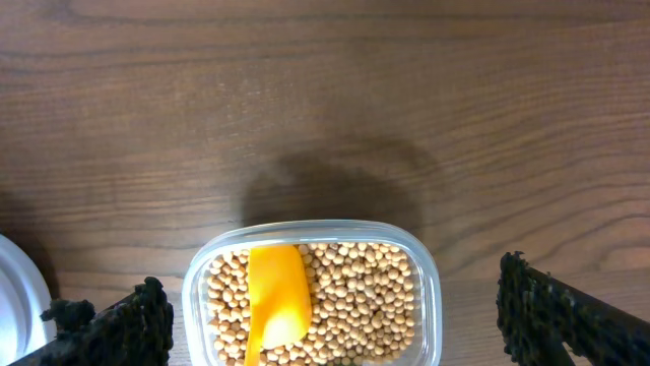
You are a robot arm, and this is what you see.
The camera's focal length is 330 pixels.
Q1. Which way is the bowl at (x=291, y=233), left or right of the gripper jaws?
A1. left

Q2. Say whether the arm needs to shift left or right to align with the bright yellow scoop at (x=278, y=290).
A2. left

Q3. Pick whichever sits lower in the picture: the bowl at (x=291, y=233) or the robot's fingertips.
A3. The robot's fingertips.

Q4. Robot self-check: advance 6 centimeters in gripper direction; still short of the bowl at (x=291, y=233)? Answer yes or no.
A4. Yes.

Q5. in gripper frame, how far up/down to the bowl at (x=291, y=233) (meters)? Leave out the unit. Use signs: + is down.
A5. 0.041

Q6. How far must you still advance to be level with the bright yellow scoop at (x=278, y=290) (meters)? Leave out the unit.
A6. 0.079

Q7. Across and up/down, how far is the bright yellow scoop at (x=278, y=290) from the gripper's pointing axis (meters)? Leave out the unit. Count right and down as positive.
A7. [-0.026, 0.069]

